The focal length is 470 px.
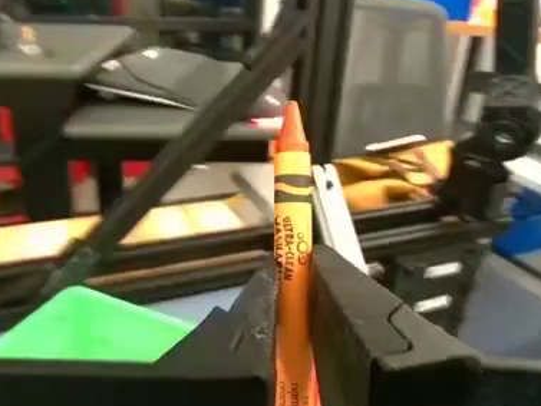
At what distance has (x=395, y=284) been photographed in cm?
49.9

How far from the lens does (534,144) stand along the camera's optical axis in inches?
19.41

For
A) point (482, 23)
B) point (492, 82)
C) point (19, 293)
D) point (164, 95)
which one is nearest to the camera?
point (19, 293)

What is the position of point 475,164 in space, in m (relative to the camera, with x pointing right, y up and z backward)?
(0.219, 0.042, -0.516)

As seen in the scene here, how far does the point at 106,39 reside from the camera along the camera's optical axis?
85.0 cm

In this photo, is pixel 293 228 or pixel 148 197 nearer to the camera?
pixel 293 228

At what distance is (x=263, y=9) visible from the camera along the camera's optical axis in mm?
2888

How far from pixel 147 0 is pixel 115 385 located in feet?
10.30

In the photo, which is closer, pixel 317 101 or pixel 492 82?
pixel 317 101

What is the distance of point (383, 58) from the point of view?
1066 millimetres

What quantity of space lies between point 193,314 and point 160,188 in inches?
4.26

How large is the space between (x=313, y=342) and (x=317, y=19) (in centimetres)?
30.8

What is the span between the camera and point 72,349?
0.992 ft

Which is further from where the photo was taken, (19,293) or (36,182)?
(36,182)

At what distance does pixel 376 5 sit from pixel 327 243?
830 mm

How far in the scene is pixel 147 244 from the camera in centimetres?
43.4

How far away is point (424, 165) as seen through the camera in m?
1.04

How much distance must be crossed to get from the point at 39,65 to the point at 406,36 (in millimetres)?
822

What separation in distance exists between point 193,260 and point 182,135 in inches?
5.31

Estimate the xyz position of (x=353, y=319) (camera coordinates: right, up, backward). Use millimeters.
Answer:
(12, -17, -70)

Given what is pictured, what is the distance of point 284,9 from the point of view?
0.34 m

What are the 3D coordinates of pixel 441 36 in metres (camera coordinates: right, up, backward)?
(0.411, 0.404, -1.143)

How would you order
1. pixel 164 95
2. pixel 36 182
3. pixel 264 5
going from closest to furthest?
1. pixel 36 182
2. pixel 164 95
3. pixel 264 5
